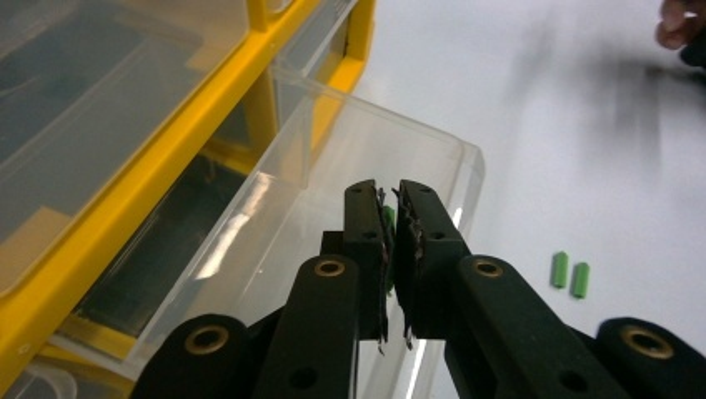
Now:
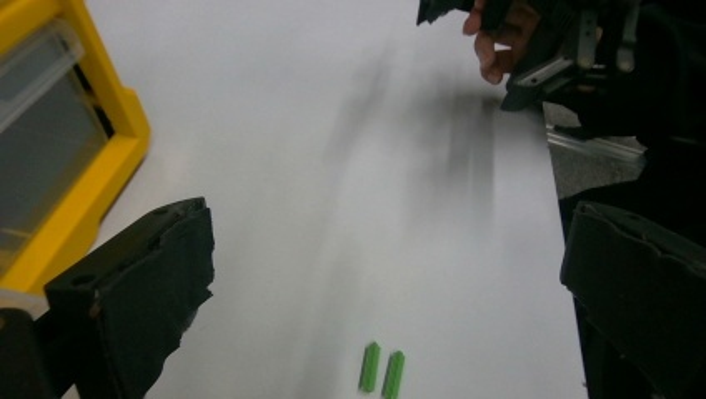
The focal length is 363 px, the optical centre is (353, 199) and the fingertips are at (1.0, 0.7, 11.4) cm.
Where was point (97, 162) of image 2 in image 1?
[336, 75]
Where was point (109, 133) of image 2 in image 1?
[343, 54]
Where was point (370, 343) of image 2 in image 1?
[559, 252]
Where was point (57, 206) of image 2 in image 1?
[314, 105]
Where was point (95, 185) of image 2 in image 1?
[337, 93]
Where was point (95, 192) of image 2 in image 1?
[338, 98]
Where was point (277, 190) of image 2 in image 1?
[464, 121]
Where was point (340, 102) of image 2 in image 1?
[511, 56]
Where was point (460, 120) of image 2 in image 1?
[624, 83]
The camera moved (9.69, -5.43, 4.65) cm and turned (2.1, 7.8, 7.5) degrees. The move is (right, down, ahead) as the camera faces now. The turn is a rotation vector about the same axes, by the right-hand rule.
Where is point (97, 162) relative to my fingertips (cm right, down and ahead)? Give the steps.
In image 1: (336, 75)
Lens distortion: small
With the camera's turn undone = (336, 75) rotated by (-2.1, -7.8, -7.5) degrees = (271, 94)
Disparity in x = 271 − 97 = 174 px
Pixels from centre = 271 − 353 = -82 px
Depth = (focal length × move right − pixels from centre × move ahead) ÷ disparity = (363 × 9.69 − (-82) × 4.65) ÷ 174 = (3517.47 − (-381.3)) ÷ 174 = 3898.77 ÷ 174 = 22.4 cm
Right of the camera ≈ -16.0 cm
Down from the camera ≈ -2.4 cm
Offset = (right, down, depth) − fingertips = (-16.0, -2.4, 22.4) − (1.0, 0.7, 11.4) = (-17.0, -3.1, 11.0) cm
Would the fingertips close on that exact spot? no
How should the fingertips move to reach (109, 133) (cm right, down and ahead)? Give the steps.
In image 1: (343, 54)
Lens distortion: small
With the camera's turn undone = (343, 54) rotated by (-2.1, -7.8, -7.5) degrees = (275, 73)
Disparity in x = 275 − 109 = 166 px
Pixels from centre = 275 − 353 = -78 px
Depth = (focal length × move right − pixels from centre × move ahead) ÷ disparity = (363 × 9.69 − (-78) × 4.65) ÷ 166 = (3517.47 − (-362.7)) ÷ 166 = 3880.17 ÷ 166 = 23.4 cm
Right of the camera ≈ -15.9 cm
Down from the camera ≈ -4.3 cm
Offset = (right, down, depth) − fingertips = (-15.9, -4.3, 23.4) − (1.0, 0.7, 11.4) = (-16.9, -5.0, 12.0) cm
Would the fingertips close on that exact spot? no
